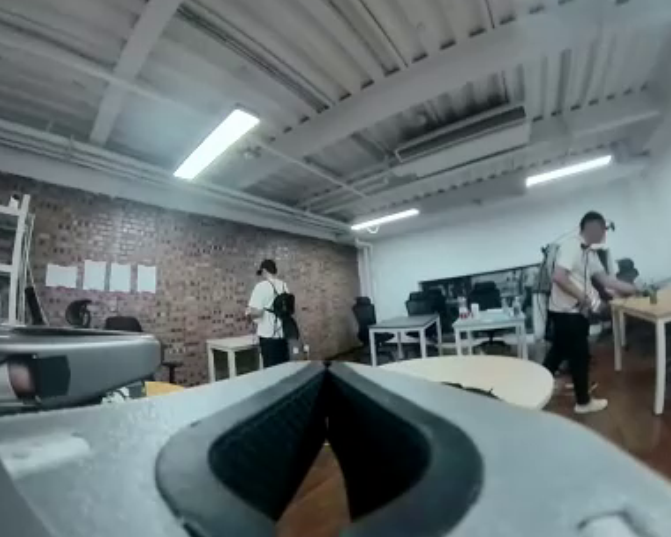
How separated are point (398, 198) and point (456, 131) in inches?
108.71

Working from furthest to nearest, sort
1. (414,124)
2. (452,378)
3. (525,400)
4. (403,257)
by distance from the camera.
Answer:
1. (403,257)
2. (414,124)
3. (452,378)
4. (525,400)

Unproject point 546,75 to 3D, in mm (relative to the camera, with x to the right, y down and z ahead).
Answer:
(2136, -1832, 1816)

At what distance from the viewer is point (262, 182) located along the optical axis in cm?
378.4

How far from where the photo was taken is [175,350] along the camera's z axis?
9.296 ft

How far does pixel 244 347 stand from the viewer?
117.56 inches

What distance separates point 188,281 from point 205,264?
336mm

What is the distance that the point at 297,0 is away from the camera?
47.24 inches

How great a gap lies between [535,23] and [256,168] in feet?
9.978

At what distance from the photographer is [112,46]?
119.4 centimetres

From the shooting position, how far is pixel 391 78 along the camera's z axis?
1902 millimetres

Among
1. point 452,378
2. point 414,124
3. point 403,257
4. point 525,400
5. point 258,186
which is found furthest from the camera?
point 403,257

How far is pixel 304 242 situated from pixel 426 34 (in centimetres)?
384.1

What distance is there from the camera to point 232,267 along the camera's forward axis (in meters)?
3.594

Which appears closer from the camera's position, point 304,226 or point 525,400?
point 525,400

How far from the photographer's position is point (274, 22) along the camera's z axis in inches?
52.88

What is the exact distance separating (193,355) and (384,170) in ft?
11.072

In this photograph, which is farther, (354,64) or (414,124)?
(414,124)

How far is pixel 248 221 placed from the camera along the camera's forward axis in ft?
12.584

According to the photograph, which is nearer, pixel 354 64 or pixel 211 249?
pixel 354 64

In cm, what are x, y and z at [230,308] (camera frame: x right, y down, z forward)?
(-141.6, 56.1, 349.5)

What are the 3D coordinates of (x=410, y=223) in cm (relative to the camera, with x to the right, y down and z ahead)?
(150.0, -87.5, 514.8)

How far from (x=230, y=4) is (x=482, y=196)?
4.619 meters
